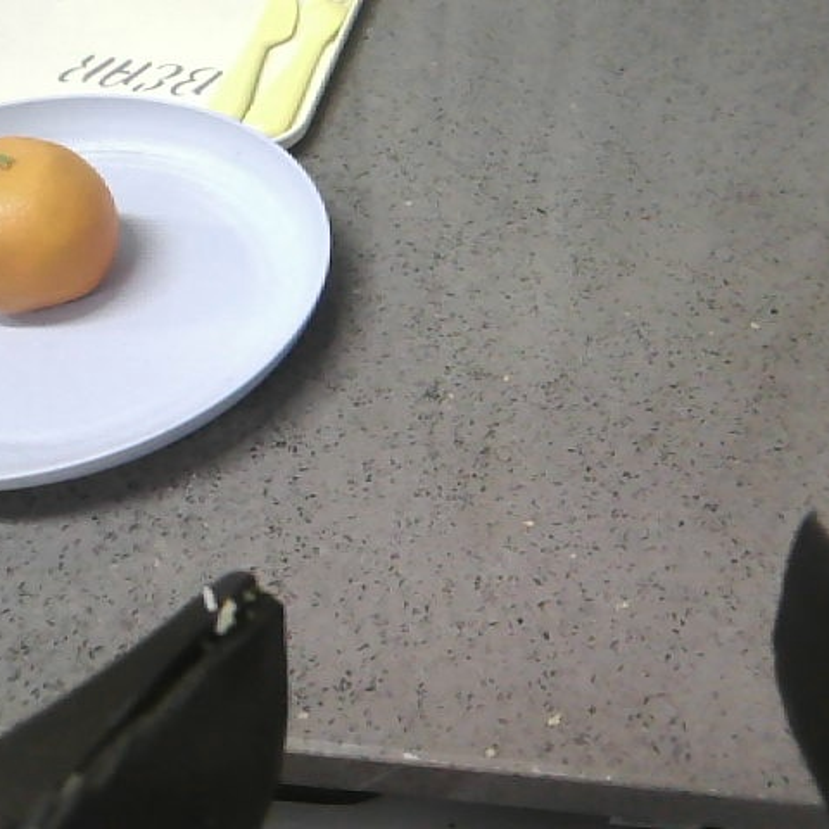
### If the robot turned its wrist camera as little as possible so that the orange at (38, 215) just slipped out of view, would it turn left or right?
Right.

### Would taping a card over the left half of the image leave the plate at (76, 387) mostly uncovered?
No.

